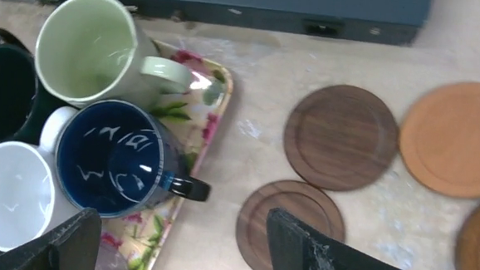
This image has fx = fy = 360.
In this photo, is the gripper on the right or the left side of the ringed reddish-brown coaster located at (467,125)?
left
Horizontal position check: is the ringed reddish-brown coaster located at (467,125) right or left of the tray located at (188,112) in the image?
right
